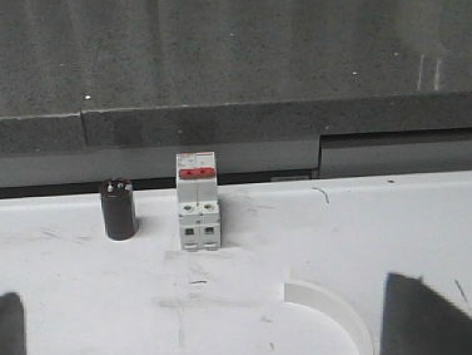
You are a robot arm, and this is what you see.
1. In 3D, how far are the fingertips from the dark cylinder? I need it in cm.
42.8 cm
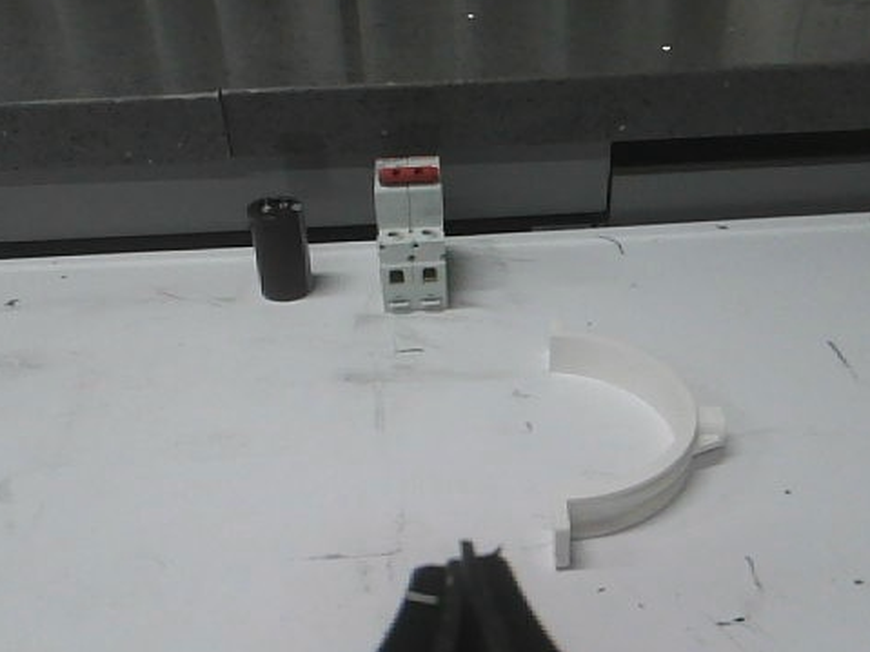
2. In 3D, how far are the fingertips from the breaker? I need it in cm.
37.5 cm
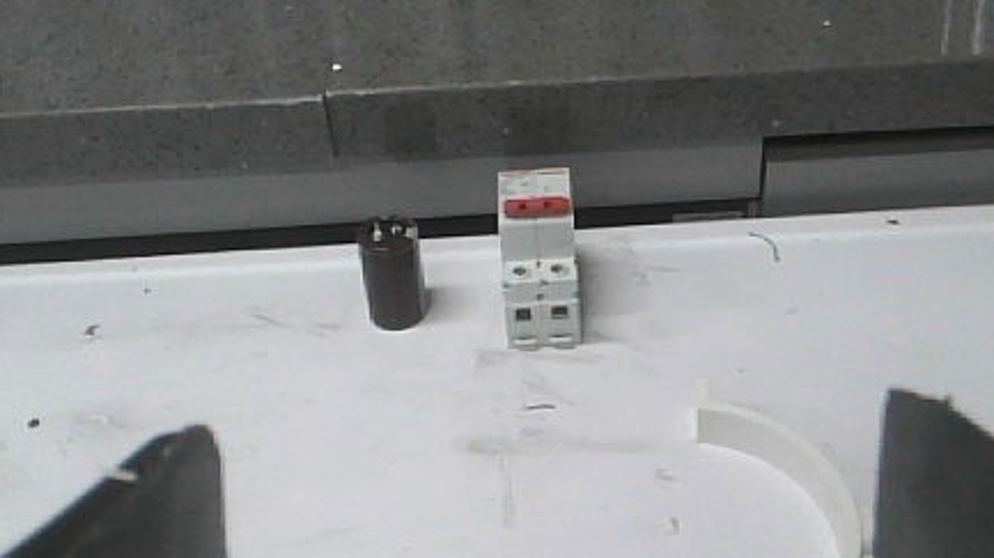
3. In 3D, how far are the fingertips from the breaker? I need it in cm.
40.3 cm
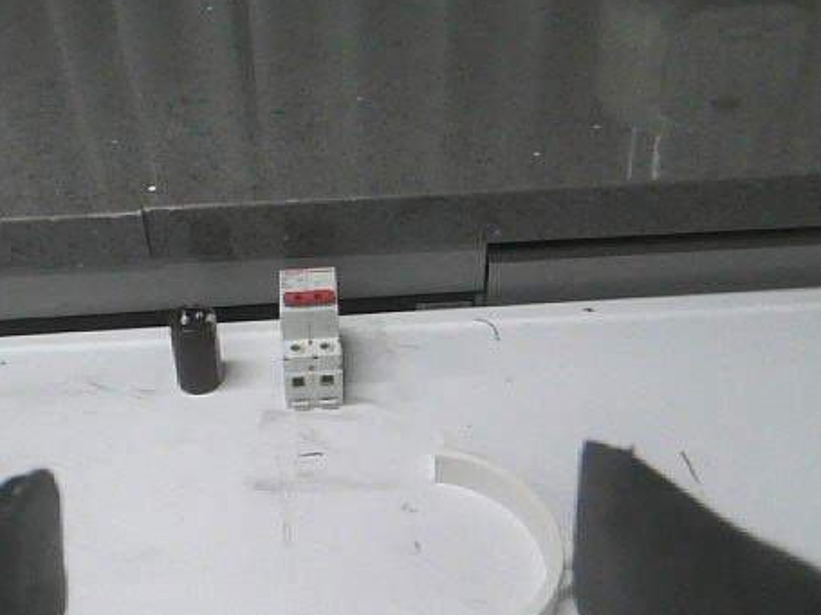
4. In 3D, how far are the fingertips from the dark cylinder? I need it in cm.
42.9 cm
